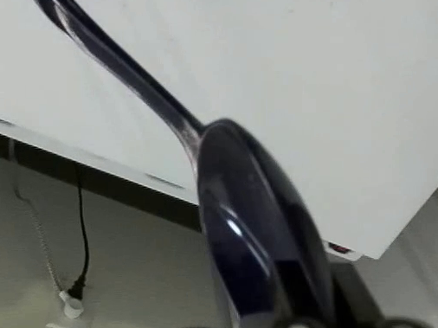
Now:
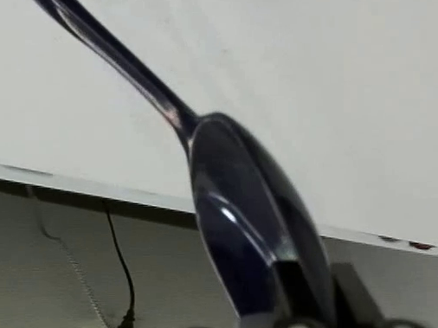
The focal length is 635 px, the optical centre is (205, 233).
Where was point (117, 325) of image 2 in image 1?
[67, 288]
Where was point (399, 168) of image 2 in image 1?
[320, 171]
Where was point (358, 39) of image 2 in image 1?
[291, 48]
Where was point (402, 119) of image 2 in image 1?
[325, 127]
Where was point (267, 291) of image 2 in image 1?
on the gripper
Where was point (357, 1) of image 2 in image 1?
[292, 15]
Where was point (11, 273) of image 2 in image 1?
out of view
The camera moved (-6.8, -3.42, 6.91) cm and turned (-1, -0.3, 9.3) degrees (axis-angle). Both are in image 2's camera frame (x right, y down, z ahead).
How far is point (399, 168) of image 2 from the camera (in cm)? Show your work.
Match in image 1: (320, 171)
Lens distortion: small
Corrected for the turn = (320, 171) rotated by (1, 0.3, -9.3) degrees = (311, 142)
Disparity in x = 311 - 399 = -88 px
Pixels from centre = 311 - 205 = 106 px
Depth = (focal length · move right - pixels from centre · move ahead) / disparity = (635 · (-6.8) - 106 · 6.91) / (-88) = (-4318 - 732.46) / (-88) = -5050.46 / (-88) = 57.4 cm
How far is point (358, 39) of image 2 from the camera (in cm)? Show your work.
Match in image 1: (291, 48)
Lens distortion: small
Corrected for the turn = (291, 48) rotated by (1, 0.3, -9.3) degrees = (263, 24)
Disparity in x = 263 - 358 = -95 px
Pixels from centre = 263 - 205 = 58 px
Depth = (focal length · move right - pixels from centre · move ahead) / disparity = (635 · (-6.8) - 58 · 6.91) / (-95) = (-4318 - 400.78) / (-95) = -4718.78 / (-95) = 49.7 cm
